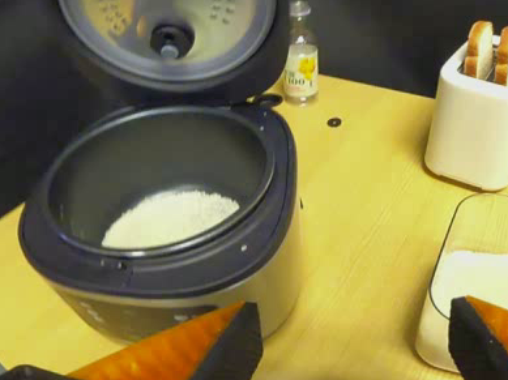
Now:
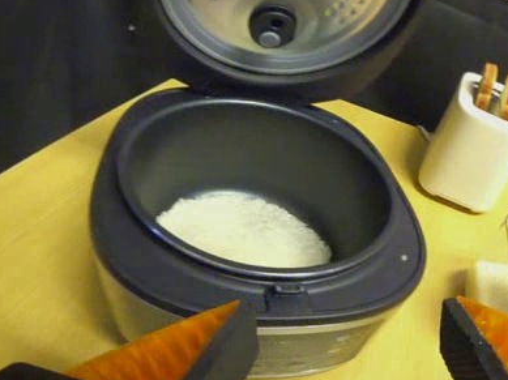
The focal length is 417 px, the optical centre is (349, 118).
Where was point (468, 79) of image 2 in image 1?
[470, 43]
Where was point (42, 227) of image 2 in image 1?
hidden
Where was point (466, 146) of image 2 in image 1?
[459, 118]
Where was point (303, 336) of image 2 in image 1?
[136, 310]
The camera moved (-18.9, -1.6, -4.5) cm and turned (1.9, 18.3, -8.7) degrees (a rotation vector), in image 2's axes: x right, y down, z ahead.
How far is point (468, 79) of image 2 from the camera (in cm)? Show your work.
Same point in image 1: (470, 43)
Lens distortion: too large to triangulate
Depth: about 64.7 cm
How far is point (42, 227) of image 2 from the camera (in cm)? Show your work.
Same point in image 1: hidden, so can't triangulate
Depth: about 30.8 cm
